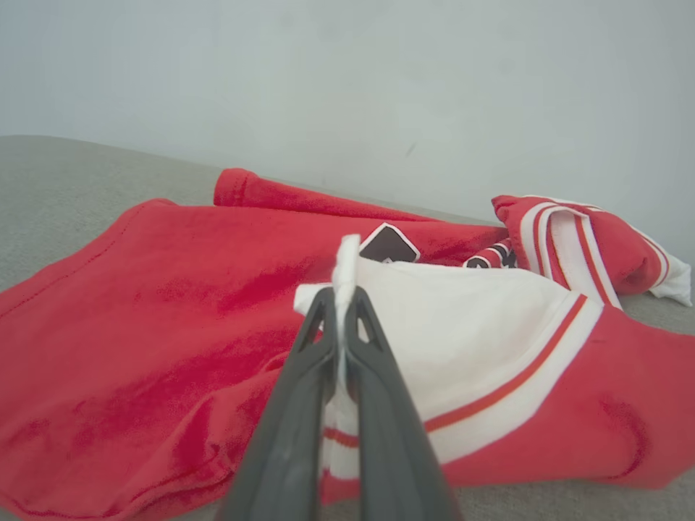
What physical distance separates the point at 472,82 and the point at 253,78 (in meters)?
0.28

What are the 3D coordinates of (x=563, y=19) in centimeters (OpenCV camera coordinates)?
(21.1, -23.5, 35.0)

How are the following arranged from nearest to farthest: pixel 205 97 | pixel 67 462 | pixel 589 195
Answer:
pixel 67 462, pixel 589 195, pixel 205 97

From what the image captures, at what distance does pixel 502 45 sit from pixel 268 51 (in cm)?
28.0

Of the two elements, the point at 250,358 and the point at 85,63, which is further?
the point at 85,63

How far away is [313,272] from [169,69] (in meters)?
0.48

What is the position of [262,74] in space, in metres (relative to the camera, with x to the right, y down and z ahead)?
(-0.112, -0.244, 0.486)

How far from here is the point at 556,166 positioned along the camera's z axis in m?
0.41

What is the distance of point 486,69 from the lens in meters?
0.40

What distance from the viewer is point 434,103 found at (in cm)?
43.0

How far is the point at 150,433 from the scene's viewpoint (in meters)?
0.14

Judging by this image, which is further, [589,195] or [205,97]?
[205,97]

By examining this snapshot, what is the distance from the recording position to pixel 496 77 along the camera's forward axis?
395 millimetres

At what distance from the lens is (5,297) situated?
194mm

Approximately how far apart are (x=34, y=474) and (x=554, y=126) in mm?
500

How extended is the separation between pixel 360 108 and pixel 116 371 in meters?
0.41

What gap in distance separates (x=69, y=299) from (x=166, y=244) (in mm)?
59

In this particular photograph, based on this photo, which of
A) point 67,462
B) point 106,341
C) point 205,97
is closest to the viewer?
point 67,462

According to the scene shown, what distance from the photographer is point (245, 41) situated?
472mm

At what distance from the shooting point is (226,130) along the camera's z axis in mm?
547

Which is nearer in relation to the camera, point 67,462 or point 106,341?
point 67,462

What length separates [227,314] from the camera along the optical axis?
0.19 m

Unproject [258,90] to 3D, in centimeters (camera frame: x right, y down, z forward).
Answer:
(-12.1, -23.0, 49.9)
